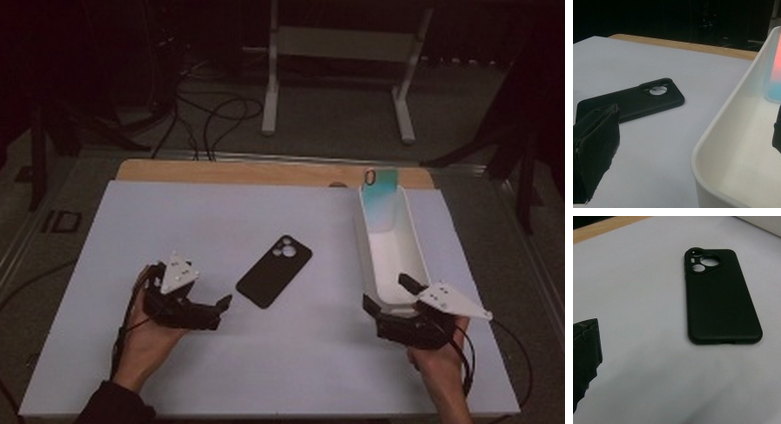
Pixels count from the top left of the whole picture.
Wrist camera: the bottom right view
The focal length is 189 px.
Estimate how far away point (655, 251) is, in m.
0.304
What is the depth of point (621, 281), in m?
0.260
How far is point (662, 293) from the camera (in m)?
0.243
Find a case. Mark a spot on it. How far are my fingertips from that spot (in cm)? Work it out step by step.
Where the fingertips would meet: pixel (691, 332), depth ≈ 11.4 cm
Case: pixel (718, 297), depth ≈ 22.3 cm
Forward = object depth - fingertip depth = 22.3 - 11.4 = 10.9 cm
Right of the fingertips ≈ 4.2 cm
Down from the fingertips ≈ -3.4 cm
Total distance = √(forward² + right² + down²) = √(10.9² + 4.2² + (-3.4)²) = 12.2 cm
